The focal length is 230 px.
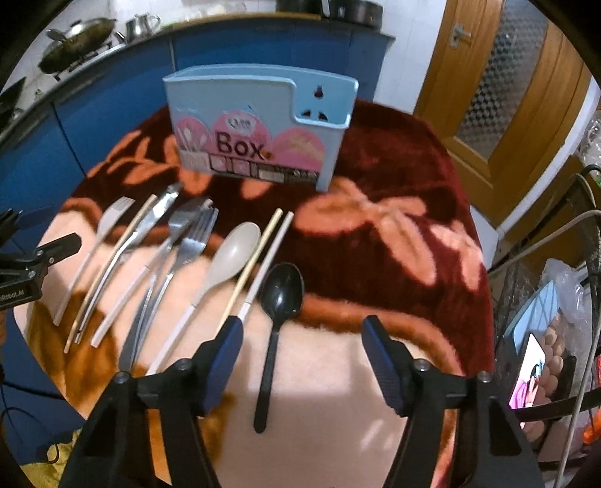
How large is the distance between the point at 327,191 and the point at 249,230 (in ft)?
0.353

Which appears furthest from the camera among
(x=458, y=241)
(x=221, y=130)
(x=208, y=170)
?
(x=208, y=170)

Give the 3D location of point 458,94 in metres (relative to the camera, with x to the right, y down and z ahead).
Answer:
(0.867, -0.918, 0.795)

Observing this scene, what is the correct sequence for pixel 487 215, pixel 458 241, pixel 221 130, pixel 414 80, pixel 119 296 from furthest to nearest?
1. pixel 487 215
2. pixel 414 80
3. pixel 458 241
4. pixel 221 130
5. pixel 119 296

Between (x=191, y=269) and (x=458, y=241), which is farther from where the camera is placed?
(x=458, y=241)

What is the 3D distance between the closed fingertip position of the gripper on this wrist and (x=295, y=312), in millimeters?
23

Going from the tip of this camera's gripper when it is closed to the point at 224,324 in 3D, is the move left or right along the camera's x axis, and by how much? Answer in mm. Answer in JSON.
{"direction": "left", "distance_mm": 38}

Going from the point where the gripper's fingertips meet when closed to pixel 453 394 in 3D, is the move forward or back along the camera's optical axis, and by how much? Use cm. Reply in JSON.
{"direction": "back", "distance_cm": 7.1}

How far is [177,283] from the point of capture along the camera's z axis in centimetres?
16.3

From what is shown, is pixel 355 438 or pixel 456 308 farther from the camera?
pixel 456 308

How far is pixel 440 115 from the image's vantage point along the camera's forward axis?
0.968 metres

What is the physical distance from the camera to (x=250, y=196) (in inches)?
8.45

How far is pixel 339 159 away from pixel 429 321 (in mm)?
212

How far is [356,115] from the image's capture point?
1.107 feet

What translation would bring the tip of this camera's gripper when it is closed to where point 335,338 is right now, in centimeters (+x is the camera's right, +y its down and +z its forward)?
(2.3, 1.7, 2.2)

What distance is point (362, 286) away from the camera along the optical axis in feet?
0.570

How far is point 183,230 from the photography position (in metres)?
0.183

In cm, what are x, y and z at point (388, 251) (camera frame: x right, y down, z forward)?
(7.7, -0.8, 19.2)

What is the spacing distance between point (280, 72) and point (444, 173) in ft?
0.813

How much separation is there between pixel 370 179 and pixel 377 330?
21.2 centimetres

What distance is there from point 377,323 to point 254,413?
0.098 metres

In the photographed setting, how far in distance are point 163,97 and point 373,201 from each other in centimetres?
70.4

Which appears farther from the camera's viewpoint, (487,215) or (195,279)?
(487,215)

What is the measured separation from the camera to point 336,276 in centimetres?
17.6

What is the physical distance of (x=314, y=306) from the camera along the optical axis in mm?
162

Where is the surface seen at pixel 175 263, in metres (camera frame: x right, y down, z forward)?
(-0.105, 0.002, 0.172)

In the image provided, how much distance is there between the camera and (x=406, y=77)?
3.134ft
